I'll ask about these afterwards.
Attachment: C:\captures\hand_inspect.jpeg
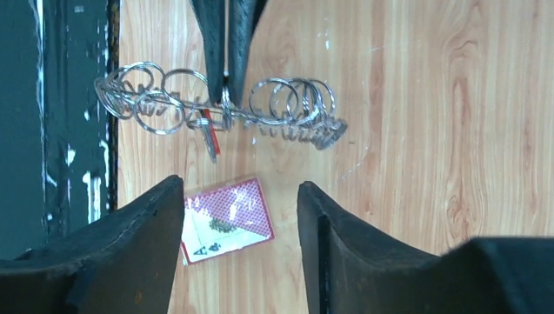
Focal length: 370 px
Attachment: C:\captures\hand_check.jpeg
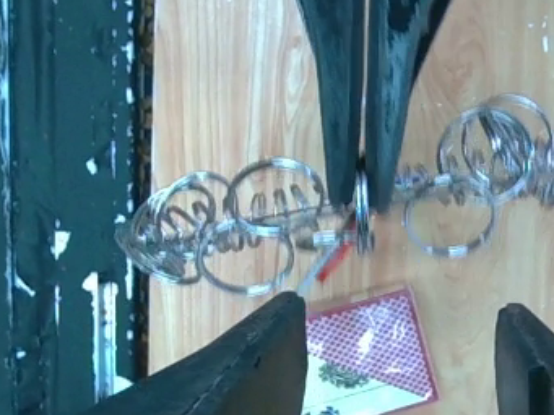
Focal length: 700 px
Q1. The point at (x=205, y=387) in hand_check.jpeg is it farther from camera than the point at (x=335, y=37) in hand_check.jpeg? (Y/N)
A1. N

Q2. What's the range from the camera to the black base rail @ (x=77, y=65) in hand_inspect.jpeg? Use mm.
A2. It's about 354 mm away.

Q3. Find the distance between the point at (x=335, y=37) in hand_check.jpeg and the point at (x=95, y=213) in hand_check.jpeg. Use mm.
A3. It's about 297 mm.

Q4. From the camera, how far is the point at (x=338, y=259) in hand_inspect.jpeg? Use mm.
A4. Roughly 78 mm.

